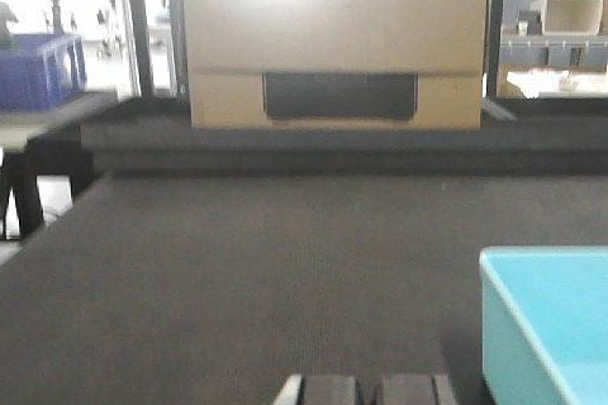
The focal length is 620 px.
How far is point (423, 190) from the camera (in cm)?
93.0
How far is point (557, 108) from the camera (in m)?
1.954
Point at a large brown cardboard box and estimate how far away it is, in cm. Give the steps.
Pixel: (323, 56)
Edges: (188, 54), (483, 58)
Apparent size = √((483 - 188)² + (58 - 54)²) = 295 px
True size ≈ 45.8 cm
Depth = focal length × true size / apparent size = 620 × 45.8 / 295 = 96.3 cm
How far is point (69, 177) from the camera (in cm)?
131.4
